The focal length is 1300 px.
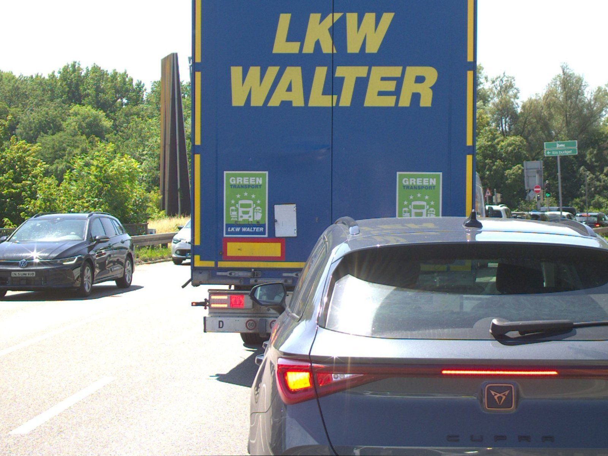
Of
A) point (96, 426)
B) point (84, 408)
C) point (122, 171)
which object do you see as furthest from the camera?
point (122, 171)

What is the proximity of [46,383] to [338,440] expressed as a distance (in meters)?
7.52

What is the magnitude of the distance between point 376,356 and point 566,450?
69 centimetres

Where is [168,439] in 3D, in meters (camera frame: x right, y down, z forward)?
(-0.89, 1.38, 8.55)

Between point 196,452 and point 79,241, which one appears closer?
point 196,452

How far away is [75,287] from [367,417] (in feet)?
61.0

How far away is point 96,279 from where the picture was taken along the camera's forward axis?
22.5 meters

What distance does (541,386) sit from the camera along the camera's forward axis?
165 inches

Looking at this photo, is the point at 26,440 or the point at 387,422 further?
the point at 26,440

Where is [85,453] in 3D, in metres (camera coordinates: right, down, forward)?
(-1.34, 1.38, 7.98)

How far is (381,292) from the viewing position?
4657 millimetres

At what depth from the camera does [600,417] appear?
4233mm

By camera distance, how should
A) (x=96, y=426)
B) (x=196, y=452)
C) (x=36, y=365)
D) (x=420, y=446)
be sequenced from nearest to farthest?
(x=420, y=446)
(x=196, y=452)
(x=96, y=426)
(x=36, y=365)

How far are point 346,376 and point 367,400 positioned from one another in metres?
0.13

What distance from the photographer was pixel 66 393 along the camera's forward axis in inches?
423

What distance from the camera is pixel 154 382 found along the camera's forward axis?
11.4 metres

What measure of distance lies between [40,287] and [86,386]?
11.4 m

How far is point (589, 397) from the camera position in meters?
4.27

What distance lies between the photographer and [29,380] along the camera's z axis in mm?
11468

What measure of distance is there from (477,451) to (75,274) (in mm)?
18583

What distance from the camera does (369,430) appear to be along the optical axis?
423 centimetres

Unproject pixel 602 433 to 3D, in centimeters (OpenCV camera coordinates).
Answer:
(96, 66, 423)

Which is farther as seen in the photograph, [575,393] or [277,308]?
[277,308]
